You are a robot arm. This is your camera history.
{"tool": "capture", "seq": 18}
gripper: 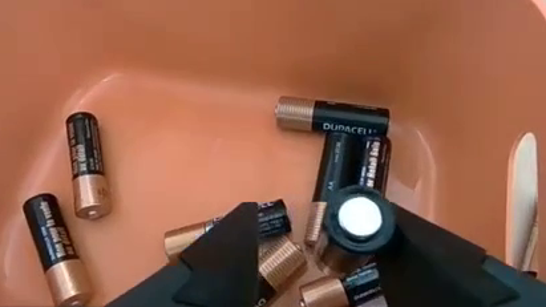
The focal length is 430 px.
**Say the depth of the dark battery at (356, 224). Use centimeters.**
approximately 8.7 centimetres

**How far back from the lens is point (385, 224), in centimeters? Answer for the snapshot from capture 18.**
approximately 9.1 centimetres

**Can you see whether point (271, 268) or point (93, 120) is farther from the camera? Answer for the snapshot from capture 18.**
point (93, 120)

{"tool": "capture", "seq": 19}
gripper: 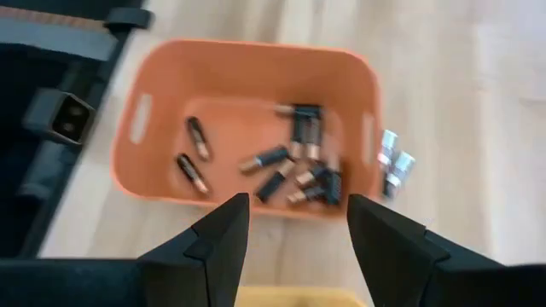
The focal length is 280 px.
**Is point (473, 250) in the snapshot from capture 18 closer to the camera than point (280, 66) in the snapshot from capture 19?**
yes

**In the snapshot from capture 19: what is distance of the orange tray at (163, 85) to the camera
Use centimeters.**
approximately 26.0 centimetres

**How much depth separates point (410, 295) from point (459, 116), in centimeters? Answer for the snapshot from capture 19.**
approximately 23.2 centimetres

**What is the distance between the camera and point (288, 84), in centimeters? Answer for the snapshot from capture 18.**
approximately 19.3 centimetres

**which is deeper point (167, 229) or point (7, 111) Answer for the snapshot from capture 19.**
point (7, 111)

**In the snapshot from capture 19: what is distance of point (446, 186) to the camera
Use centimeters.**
approximately 27.4 centimetres

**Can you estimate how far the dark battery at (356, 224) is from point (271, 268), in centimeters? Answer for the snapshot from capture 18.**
approximately 7.8 centimetres

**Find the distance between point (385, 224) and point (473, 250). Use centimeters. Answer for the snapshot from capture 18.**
approximately 1.8 centimetres

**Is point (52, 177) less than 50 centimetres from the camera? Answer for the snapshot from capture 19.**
yes

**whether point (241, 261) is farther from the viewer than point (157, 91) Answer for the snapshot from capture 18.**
no

